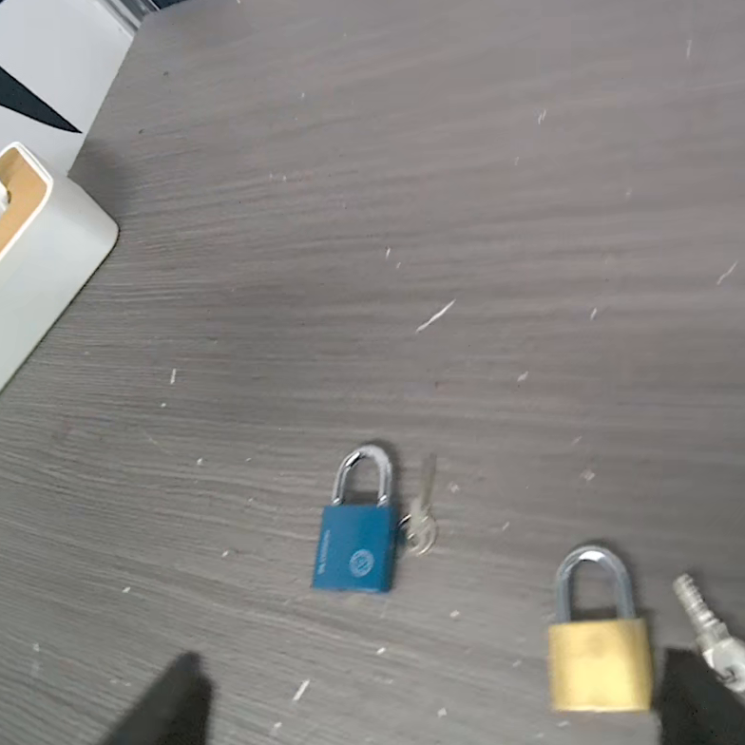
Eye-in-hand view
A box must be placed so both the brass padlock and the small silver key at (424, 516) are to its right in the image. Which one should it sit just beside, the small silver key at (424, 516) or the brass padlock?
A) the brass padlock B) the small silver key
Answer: B
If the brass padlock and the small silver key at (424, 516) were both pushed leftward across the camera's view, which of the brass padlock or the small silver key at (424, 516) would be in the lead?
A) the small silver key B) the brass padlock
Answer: A
